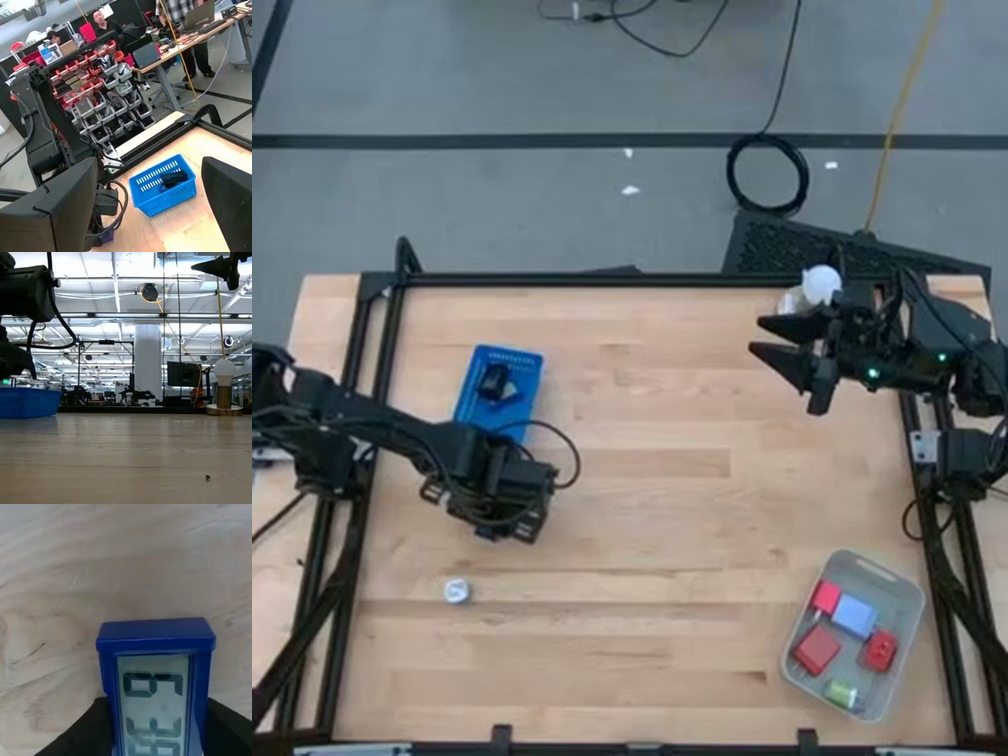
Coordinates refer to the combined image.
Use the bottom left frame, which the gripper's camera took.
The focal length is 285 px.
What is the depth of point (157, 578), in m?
0.08
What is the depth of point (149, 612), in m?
0.09
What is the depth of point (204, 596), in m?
0.09
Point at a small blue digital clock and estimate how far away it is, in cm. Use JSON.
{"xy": [154, 699], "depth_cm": 9.4}
